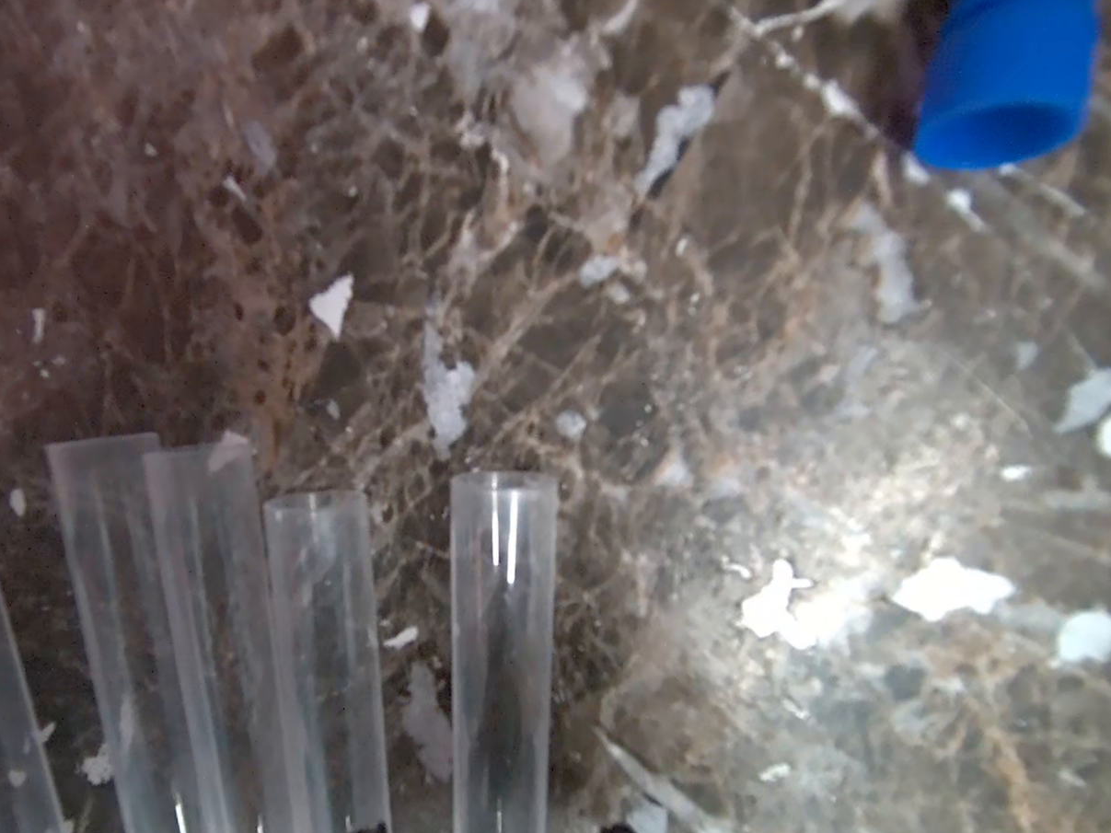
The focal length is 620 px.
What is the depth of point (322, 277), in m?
0.094
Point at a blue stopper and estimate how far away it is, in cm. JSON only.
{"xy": [1010, 74], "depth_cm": 6.7}
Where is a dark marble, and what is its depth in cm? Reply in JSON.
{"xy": [96, 173], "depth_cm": 9.6}
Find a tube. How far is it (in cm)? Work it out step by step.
Position in the image: (501, 503)
Opposite edges: (454, 772), (548, 772)
Apparent size = 548 - 454 = 94 px
True size ≈ 1.6 cm
Depth = focal length × true size / apparent size = 620 × 1.6 / 94 = 10.6 cm
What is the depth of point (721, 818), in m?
0.102
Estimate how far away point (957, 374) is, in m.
0.085
